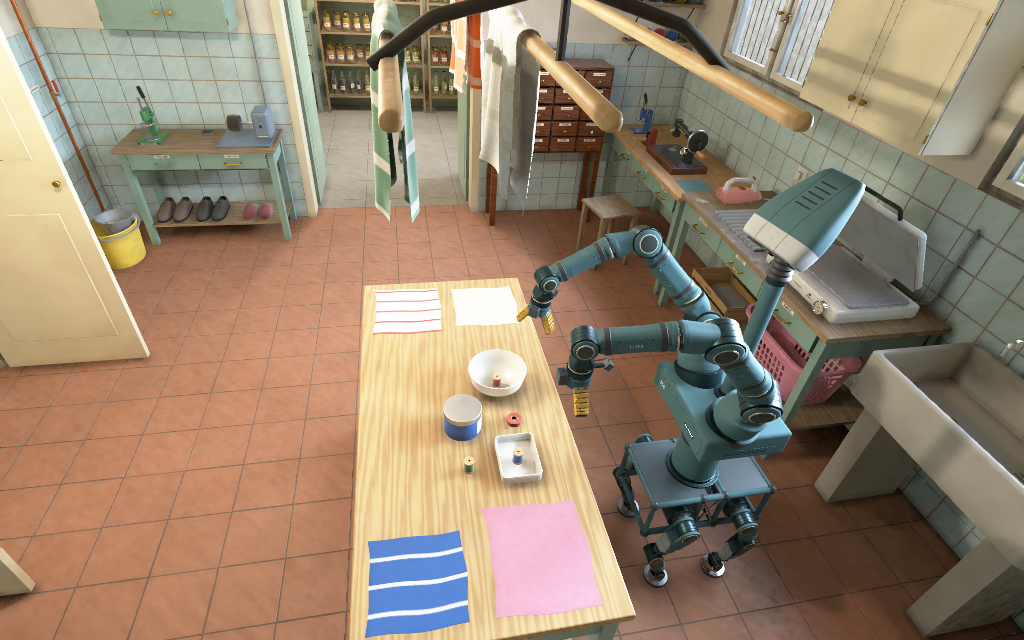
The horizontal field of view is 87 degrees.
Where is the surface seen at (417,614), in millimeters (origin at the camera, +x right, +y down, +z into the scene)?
(-225, 700, 1291)

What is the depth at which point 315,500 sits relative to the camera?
7.906ft

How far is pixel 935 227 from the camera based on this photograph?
2390 mm

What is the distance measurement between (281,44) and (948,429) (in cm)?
420.3

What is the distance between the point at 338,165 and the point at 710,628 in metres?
4.885

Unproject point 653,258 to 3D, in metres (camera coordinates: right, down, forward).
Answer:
(0.453, -0.197, 1.740)

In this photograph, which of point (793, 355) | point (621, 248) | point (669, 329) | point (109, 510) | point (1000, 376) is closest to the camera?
point (669, 329)

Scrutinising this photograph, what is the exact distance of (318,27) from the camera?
19.639 ft

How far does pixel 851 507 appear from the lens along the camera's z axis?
255.6 cm

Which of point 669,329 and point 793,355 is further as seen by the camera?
point 793,355

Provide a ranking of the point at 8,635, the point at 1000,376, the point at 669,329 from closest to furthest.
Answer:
the point at 669,329 → the point at 8,635 → the point at 1000,376

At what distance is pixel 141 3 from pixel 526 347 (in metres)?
3.184

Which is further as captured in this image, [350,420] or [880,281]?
[350,420]

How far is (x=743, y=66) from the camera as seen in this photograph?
370.1 cm

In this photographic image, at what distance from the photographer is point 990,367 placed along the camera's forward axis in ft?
7.079

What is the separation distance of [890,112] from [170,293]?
4.069m

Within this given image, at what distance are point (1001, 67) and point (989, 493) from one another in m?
1.535

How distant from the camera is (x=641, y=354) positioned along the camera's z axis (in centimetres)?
334.2

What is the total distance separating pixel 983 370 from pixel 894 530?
2.699ft

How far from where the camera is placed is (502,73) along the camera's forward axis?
2.806 feet

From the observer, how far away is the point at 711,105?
13.192 ft

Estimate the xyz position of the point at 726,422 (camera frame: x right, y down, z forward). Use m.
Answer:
(0.648, 0.310, 1.642)

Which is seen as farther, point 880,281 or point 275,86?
point 275,86
